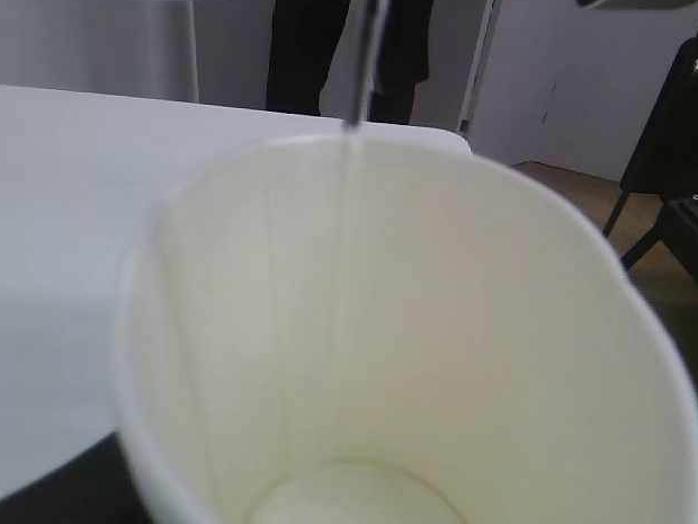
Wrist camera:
the point at (392, 131) camera depth - 1.8 ft.
farther item, the point at (627, 136) vs the point at (21, 37) - The point at (627, 136).
the point at (92, 130) depth value - 1.5 ft.
the point at (593, 166) depth (from camera) - 7.0 ft.
the point at (607, 90) depth estimate - 6.5 ft.
the point at (600, 142) z distance from camera - 6.8 ft.
